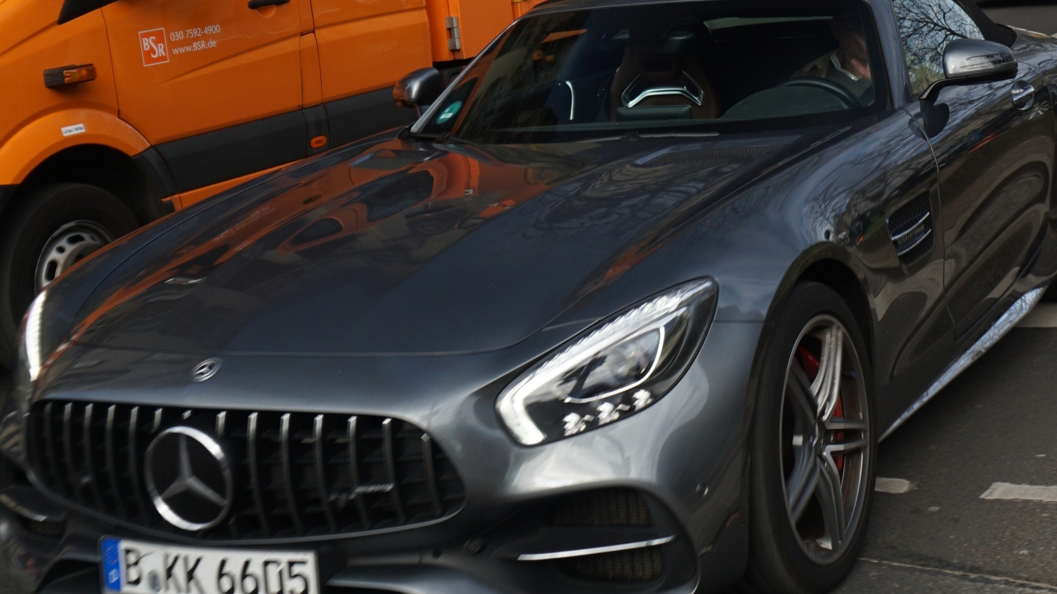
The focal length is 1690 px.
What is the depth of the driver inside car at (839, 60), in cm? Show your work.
Edge pixels: (857, 13), (858, 102)
Real span ≈ 25.6 cm
Apparent span = √((858 - 857)² + (102 - 13)²) = 89 px
Depth = focal length · real span / apparent span = 1690 · 25.6 / 89 = 486.1 cm
